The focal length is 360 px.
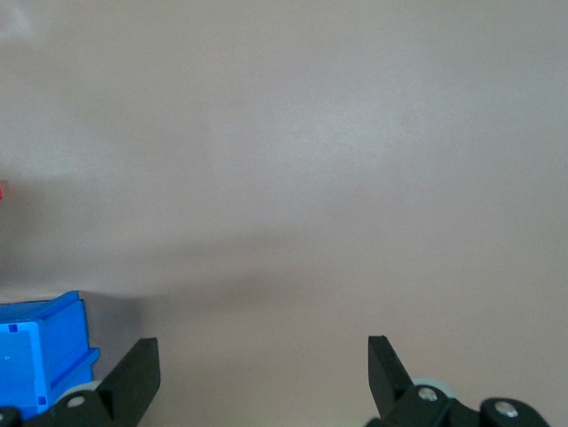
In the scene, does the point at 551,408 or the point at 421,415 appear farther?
the point at 551,408

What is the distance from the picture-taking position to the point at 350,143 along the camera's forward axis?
63.2cm

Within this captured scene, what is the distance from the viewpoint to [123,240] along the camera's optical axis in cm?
66.6

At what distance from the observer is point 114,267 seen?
0.672 meters

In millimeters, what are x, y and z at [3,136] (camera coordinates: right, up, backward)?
(-514, 142, -651)

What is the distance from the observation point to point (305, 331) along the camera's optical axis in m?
0.674

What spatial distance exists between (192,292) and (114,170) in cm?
26.8

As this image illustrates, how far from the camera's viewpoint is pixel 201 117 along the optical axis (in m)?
0.636

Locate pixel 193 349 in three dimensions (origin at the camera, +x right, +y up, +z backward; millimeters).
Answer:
(-173, -262, -686)

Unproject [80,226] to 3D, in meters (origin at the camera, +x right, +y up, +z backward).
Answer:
(-0.380, -0.024, -0.665)

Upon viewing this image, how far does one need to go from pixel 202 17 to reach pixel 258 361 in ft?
2.090

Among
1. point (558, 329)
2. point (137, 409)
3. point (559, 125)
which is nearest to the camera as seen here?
point (137, 409)

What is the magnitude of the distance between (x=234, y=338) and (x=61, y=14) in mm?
660

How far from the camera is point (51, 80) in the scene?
63.7 centimetres

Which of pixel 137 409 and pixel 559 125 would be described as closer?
pixel 137 409

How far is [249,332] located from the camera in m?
0.678

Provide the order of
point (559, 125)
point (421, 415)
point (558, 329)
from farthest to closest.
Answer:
point (558, 329) > point (559, 125) > point (421, 415)

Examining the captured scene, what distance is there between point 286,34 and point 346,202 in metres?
0.311

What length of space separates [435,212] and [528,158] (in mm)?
189

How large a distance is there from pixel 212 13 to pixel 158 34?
0.101m

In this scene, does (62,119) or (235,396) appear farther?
(235,396)

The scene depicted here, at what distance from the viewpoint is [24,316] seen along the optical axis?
561 millimetres

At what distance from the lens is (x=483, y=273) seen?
651 millimetres
